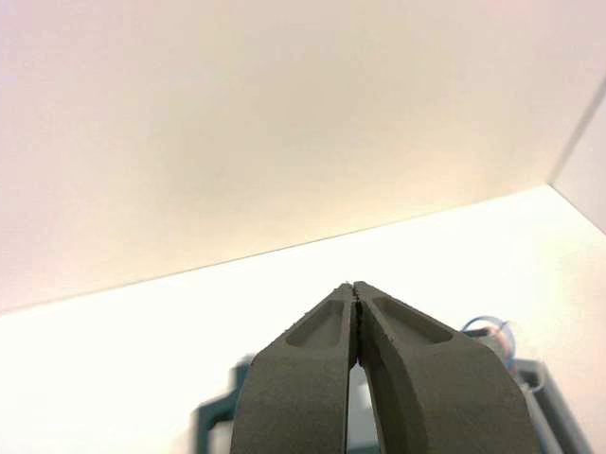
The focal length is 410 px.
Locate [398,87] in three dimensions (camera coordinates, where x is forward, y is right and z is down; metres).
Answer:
(0.543, 0.128, -0.187)

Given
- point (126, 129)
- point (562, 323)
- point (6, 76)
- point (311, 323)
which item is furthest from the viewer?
point (562, 323)

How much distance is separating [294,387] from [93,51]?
17.28 inches

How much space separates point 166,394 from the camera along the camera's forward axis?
0.507m

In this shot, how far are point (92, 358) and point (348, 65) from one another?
1.612ft

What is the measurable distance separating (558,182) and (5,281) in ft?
3.163

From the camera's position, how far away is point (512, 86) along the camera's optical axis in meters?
0.610

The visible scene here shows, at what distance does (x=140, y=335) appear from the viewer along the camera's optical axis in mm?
563

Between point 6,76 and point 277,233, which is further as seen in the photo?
point 277,233

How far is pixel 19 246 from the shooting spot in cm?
51.8

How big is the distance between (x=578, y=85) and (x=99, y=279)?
2.668ft

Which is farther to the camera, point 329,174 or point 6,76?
point 329,174

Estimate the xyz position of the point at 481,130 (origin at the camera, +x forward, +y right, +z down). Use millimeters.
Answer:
(653, 292, -157)

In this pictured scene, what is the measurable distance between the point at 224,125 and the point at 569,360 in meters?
0.569

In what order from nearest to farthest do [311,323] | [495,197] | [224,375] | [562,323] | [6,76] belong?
[311,323] < [6,76] < [224,375] < [562,323] < [495,197]

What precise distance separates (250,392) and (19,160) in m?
0.495

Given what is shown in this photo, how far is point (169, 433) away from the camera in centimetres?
47.6

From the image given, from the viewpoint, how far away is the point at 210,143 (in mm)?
508

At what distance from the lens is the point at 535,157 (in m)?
0.753

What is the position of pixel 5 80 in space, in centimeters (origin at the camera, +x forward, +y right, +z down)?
(39.5, -27.5, -13.6)

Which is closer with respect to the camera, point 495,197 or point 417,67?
point 417,67

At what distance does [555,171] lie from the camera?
809 millimetres

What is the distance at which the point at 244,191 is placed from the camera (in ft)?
1.893
